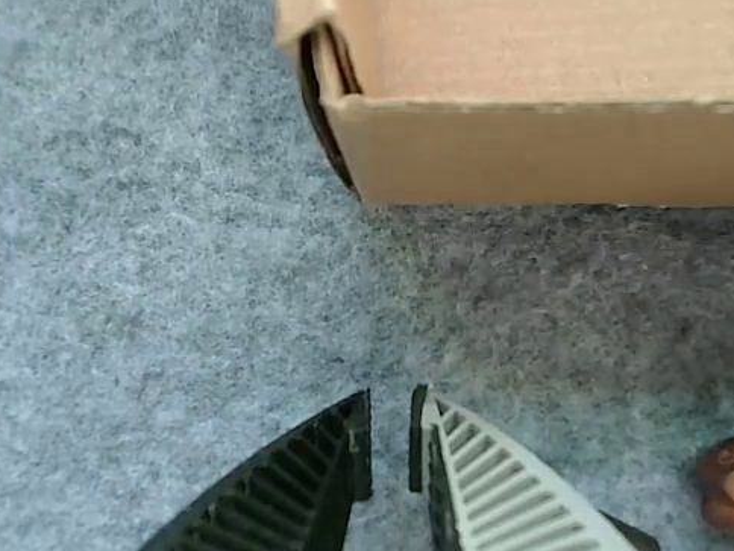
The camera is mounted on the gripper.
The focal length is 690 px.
How far away does pixel (203, 175) sit from the point where this was shot?
Answer: 129 mm.
Depth reading at pixel (660, 481)?
Answer: 121 mm.
How far does pixel (260, 192) lie from the point of view of this shot?
Answer: 128 mm.
i need the depth for pixel (191, 283)
Answer: 128 mm.
Estimate the camera's range to pixel (146, 41).
Answer: 132 mm.
What's the distance to pixel (116, 192) from the camera position?
Answer: 130 mm.
Estimate how far from the lens pixel (702, 225) is.
Answer: 124 mm.
Estimate the real-world distance between pixel (146, 41) and pixel (260, 192).
Answer: 35 mm.
